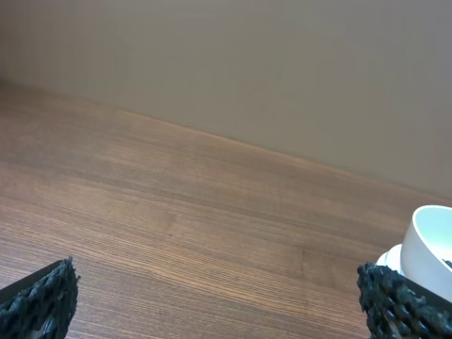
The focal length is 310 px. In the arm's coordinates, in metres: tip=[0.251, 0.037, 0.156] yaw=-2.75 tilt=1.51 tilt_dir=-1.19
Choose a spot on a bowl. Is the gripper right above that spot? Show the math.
Bowl: pixel (449, 234)
Spot straight below the gripper: below the image
Error right in the image ≈ 0.286 m
Error up in the image ≈ 0.201 m
Image right, in the arm's axes = (cos(yaw), sin(yaw)) = (cos(-2.75), sin(-2.75)) = (-0.924, -0.382)
Image up, in the arm's axes = (-sin(yaw), cos(yaw)) = (0.382, -0.924)
Move = error right × image right + error up × image up = 0.286 × (-0.924, -0.382) + 0.201 × (0.382, -0.924) = (-0.187, -0.295) m
Goal = tip + move = (0.251, 0.037) + (-0.187, -0.295) = (0.064, -0.258) m
Length of the move = √((-0.187)² + (-0.295)²) = 0.349 m
Lined up (within 0.02 m)? 0.349 ≥ 0.02, so no
